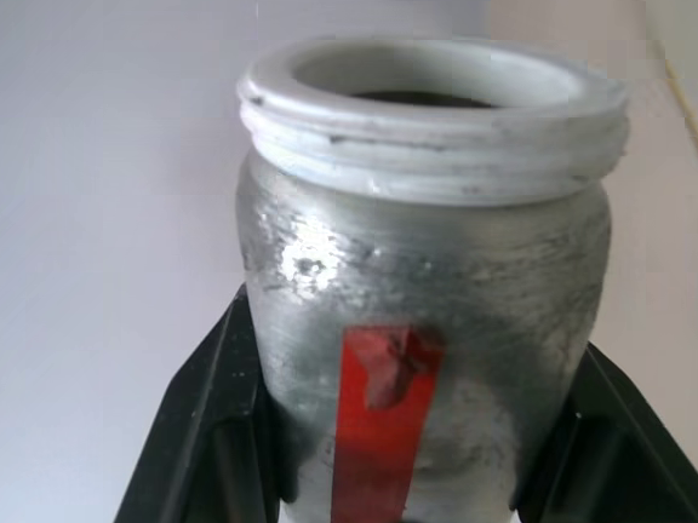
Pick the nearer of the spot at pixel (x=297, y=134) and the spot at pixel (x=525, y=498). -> the spot at pixel (x=297, y=134)
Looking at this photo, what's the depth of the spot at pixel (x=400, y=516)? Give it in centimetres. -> 6.6 cm
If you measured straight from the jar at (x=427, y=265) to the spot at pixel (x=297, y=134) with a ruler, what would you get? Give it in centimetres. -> 2.0 cm
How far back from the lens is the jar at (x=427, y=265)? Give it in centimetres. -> 5.2 cm
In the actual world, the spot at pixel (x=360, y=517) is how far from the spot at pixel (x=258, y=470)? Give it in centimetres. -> 1.6 cm
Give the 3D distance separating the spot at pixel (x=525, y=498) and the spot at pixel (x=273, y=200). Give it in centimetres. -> 5.8 cm
